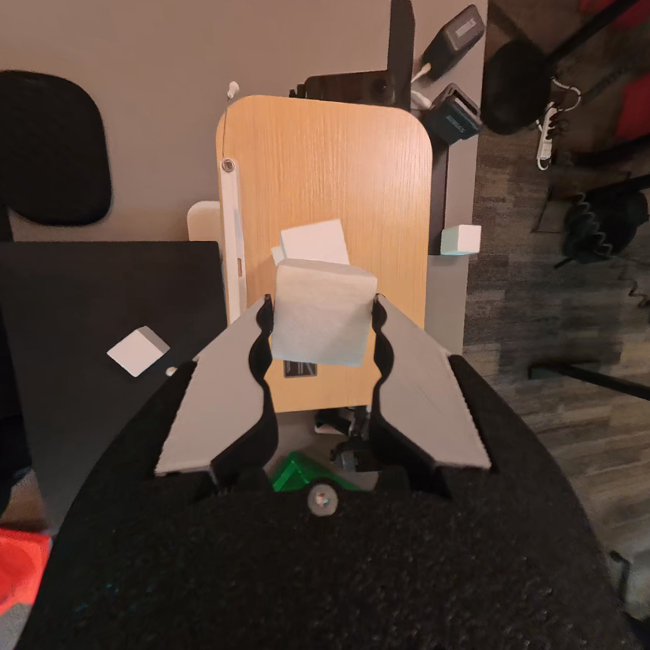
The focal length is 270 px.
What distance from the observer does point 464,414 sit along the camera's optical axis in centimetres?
7.3

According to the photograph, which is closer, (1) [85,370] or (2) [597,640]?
(2) [597,640]

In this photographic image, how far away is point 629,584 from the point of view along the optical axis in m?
2.285

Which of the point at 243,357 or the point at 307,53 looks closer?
the point at 243,357

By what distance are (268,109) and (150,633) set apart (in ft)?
1.171

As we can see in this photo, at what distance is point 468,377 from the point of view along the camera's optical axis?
0.279 feet

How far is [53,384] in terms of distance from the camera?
40.0 cm

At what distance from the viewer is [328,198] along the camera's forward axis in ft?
0.988

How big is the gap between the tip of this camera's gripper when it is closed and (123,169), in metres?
0.443

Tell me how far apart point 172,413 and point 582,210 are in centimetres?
204.2

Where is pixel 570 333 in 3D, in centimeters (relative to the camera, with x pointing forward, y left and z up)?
(171.7, -154.5, -5.4)

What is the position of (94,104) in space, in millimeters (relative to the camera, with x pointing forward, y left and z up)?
(373, 315, 301)

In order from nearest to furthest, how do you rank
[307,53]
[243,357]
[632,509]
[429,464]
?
1. [429,464]
2. [243,357]
3. [307,53]
4. [632,509]

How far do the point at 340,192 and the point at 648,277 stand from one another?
2.596m

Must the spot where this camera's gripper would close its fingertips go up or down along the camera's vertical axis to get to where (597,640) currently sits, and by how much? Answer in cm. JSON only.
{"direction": "down", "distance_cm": 5.9}

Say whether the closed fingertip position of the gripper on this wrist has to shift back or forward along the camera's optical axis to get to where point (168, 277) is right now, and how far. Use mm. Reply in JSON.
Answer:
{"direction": "forward", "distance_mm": 270}

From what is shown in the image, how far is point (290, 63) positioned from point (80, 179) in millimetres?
361

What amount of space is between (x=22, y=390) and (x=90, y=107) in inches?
15.94

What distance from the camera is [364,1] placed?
44.5 centimetres

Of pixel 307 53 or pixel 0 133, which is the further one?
pixel 307 53

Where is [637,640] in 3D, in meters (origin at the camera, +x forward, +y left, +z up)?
(1.406, -1.612, -1.626)

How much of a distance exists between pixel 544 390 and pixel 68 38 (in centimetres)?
236.3

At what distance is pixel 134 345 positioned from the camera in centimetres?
38.2

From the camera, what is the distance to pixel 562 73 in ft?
4.701

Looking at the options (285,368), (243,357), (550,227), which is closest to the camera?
(243,357)

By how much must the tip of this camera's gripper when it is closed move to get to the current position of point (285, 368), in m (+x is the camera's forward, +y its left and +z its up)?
(0.170, 0.046, -0.066)

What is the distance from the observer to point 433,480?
0.207 feet
